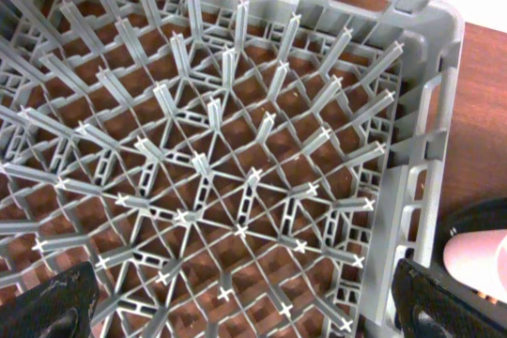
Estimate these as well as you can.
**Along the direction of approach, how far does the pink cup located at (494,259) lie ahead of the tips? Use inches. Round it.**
It's 6 in.

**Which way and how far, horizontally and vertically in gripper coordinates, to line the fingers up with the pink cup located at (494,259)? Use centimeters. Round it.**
Move the gripper 23 cm to the right and 13 cm down.

